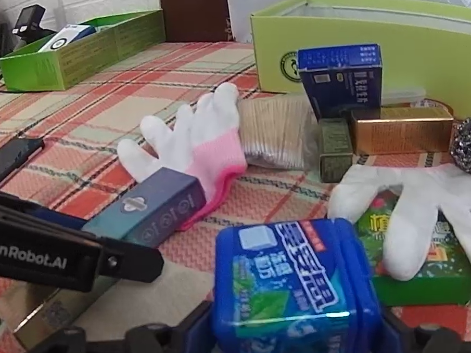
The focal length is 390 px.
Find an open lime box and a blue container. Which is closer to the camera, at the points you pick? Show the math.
Open lime box: at (394, 33), depth: about 31.2 cm
Blue container: at (290, 299), depth: about 11.4 cm
Comparison: 11.4 < 31.2
Closer: blue container
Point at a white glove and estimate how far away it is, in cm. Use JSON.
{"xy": [433, 188], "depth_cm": 21.2}
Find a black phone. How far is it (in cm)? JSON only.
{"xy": [6, 161], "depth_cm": 33.0}
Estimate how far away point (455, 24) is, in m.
0.407
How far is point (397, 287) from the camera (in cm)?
17.4
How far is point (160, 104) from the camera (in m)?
0.415
